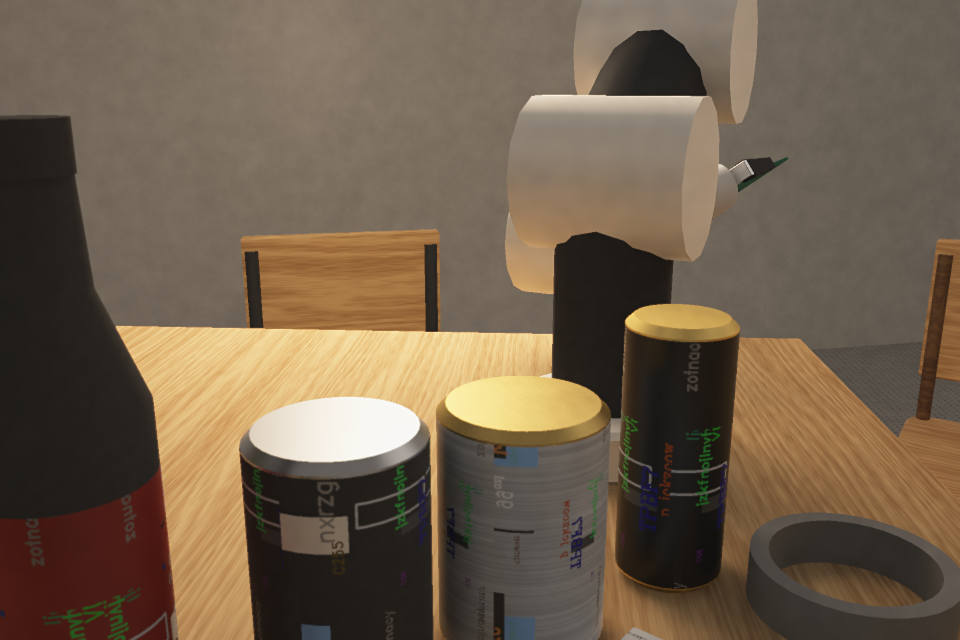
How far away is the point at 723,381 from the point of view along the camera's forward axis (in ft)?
1.313

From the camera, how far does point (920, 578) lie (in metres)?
0.424

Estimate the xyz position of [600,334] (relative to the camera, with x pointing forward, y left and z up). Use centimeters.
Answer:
(54.2, -7.4, -0.9)

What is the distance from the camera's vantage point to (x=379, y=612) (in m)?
0.332

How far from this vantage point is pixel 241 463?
33.3cm

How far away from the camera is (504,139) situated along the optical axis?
338.3cm

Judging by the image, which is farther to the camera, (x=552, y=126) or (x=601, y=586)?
(x=552, y=126)

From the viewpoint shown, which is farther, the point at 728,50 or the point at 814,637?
the point at 728,50

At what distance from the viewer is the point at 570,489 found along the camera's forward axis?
348 mm

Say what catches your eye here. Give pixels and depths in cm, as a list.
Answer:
- can (675,445): 40.4 cm

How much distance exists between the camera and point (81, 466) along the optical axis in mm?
265

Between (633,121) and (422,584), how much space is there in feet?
0.955

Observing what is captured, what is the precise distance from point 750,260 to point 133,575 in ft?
12.129

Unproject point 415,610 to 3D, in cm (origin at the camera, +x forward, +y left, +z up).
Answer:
(34.5, 2.5, -11.4)

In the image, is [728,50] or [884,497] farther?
[728,50]

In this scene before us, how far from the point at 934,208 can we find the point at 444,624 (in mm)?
4072

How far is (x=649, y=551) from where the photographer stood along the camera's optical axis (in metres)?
0.422
